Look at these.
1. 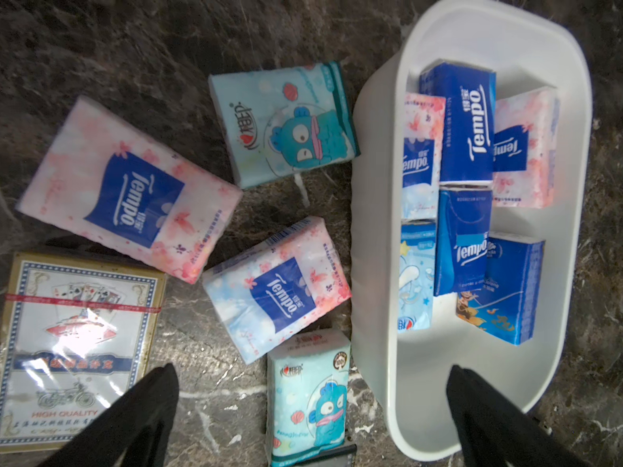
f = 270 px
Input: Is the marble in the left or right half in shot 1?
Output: Left
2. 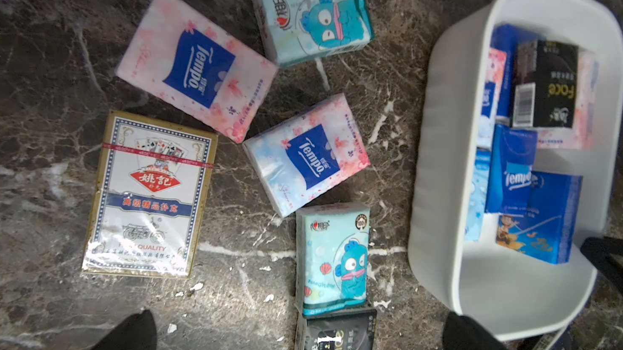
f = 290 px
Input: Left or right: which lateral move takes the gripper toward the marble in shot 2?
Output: Left
